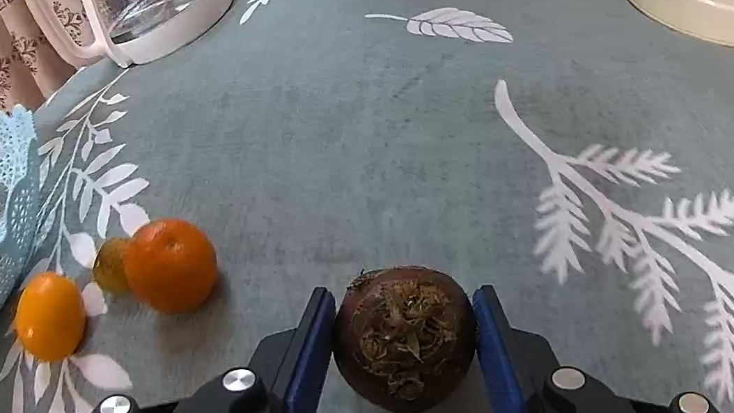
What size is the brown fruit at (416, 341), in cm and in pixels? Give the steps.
Physical size ≈ 3.8 cm
Endpoints: (337, 315), (471, 360)
Size in pixels = √((471 − 337)² + (360 − 315)²) = 141 px
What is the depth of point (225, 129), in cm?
23.2
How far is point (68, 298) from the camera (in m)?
0.15
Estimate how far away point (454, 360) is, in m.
0.10
